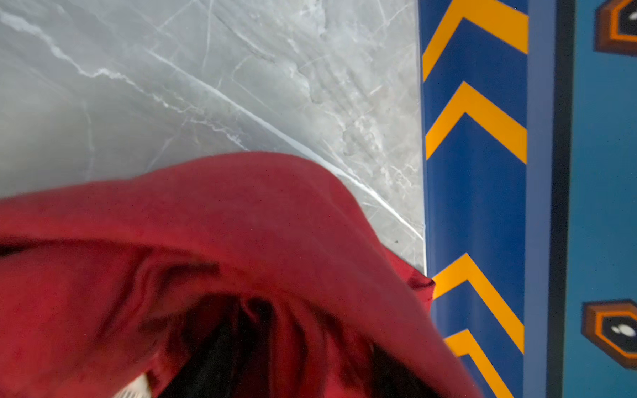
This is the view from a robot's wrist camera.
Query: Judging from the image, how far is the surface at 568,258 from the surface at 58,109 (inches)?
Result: I'd say 13.1 inches.
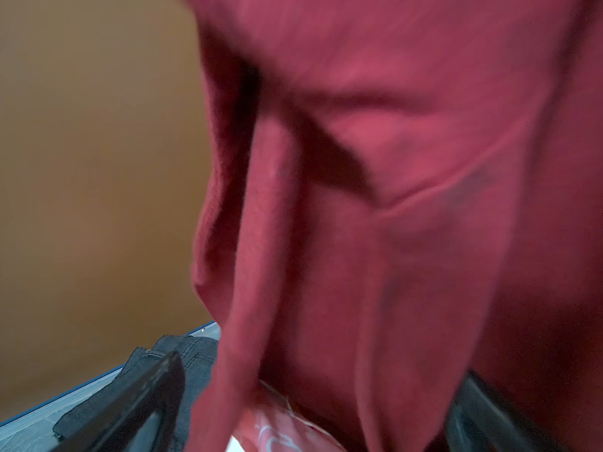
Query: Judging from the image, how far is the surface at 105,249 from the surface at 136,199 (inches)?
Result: I'd say 3.5 inches.
